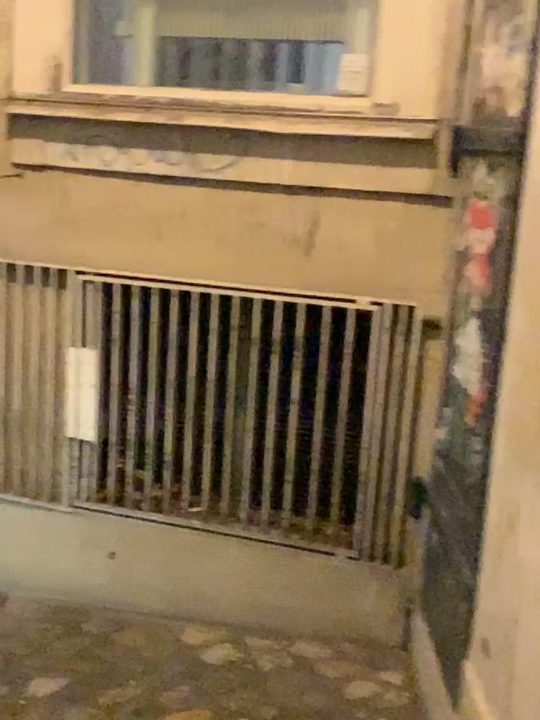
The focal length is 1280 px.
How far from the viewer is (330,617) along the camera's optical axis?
2973mm

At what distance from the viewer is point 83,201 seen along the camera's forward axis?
3.03m

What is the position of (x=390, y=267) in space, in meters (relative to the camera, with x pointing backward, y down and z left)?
(-2.77, -0.20, -0.26)

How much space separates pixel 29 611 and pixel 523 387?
1629 mm

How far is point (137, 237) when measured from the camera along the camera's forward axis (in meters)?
2.99

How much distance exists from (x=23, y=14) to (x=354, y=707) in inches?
68.4

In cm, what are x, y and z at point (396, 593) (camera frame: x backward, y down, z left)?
(-299, 55, -30)

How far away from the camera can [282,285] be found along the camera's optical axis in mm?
2859

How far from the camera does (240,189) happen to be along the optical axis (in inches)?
113

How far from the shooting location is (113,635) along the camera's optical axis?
299 cm

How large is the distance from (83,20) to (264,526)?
4.12 ft

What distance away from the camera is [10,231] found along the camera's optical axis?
123 inches

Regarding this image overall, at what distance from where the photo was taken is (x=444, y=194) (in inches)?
106

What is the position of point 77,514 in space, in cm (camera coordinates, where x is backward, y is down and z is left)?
(-318, 39, 49)

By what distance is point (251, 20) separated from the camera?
3.03 meters
